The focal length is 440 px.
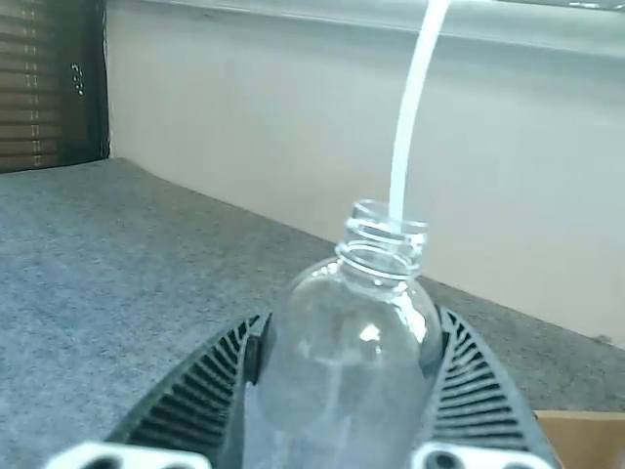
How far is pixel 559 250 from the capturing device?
0.41 m

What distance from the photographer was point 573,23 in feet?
1.15

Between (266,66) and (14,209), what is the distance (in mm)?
338

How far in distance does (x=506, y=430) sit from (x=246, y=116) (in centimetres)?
54.0

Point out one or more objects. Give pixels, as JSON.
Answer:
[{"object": "thin pale dip tube", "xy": [409, 108]}, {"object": "open bottle", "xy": [347, 331]}]

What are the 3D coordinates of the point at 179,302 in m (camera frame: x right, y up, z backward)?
(-0.125, -0.058, -0.380)

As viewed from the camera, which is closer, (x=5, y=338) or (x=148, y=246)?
(x=5, y=338)

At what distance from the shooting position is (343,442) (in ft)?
0.32

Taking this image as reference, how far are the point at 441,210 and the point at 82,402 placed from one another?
1.174 feet

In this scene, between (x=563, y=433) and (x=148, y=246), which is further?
(x=148, y=246)

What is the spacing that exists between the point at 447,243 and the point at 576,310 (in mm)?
134

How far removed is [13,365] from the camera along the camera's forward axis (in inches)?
11.31

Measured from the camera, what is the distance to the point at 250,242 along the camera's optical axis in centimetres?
51.2

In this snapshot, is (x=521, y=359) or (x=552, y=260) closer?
(x=521, y=359)

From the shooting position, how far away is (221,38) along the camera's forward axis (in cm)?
55.9

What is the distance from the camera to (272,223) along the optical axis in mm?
576

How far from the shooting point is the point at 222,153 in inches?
23.99

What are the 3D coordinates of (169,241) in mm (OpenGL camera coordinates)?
(-170, -7, -487)
